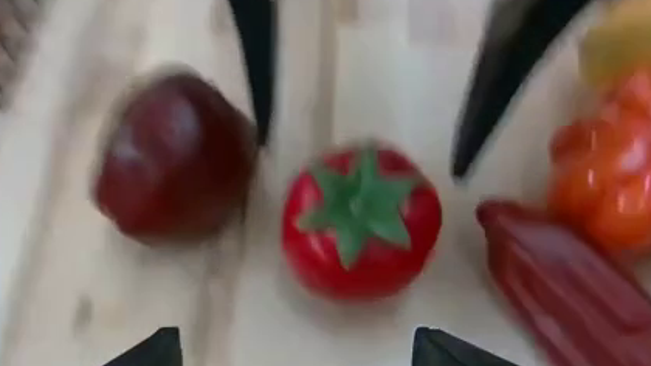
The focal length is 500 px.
Q1. If horizontal pixel positions are counted from the image's right edge, is the pepper at pixel (623,354)'s value smaller or larger than the gripper's?
A1. smaller

Q2. If the pepper at pixel (623,354) slid steadily rightward across the picture while the tomato at pixel (361,224) stayed put, would their side-to-side gap shrink at first?
A2. no

